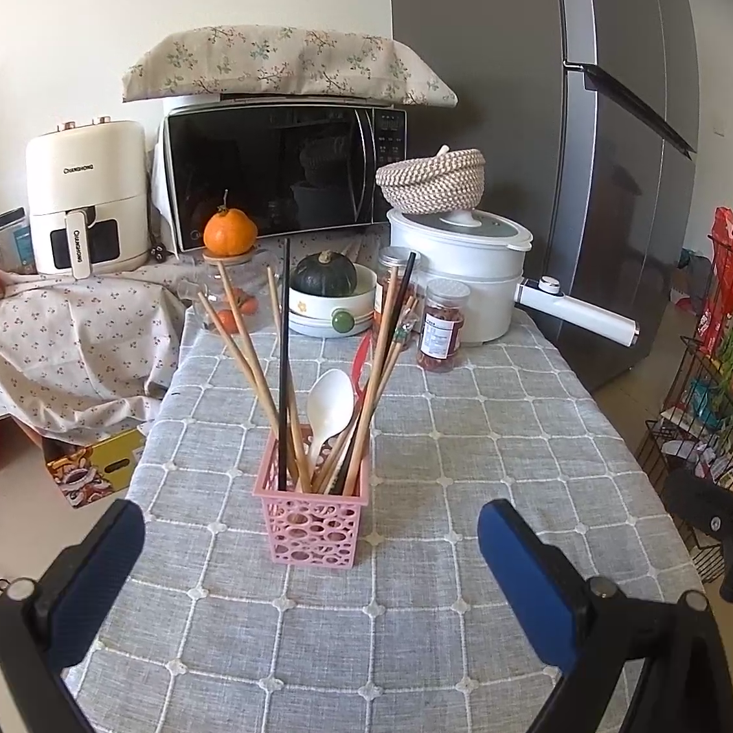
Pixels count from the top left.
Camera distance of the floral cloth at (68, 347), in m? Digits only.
0.606

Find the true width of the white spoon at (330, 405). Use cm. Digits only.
3.4

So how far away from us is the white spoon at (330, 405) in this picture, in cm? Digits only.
29.5

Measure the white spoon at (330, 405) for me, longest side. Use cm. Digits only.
7.0

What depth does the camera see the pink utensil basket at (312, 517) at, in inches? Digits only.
10.7

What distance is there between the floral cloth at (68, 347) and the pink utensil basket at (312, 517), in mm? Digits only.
566

